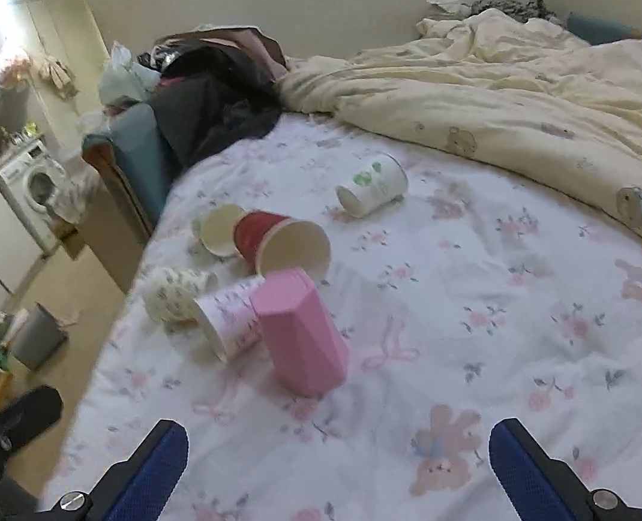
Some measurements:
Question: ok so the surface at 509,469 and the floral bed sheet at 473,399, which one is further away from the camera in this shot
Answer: The floral bed sheet at 473,399

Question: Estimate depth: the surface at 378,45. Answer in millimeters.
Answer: About 1427 mm

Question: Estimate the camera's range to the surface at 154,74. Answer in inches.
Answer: About 44.8 in

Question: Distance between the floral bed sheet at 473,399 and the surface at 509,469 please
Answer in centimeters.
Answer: About 19.3 cm

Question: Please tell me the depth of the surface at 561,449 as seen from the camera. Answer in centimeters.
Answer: About 19.6 cm

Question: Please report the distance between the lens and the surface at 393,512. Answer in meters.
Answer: About 0.196 m

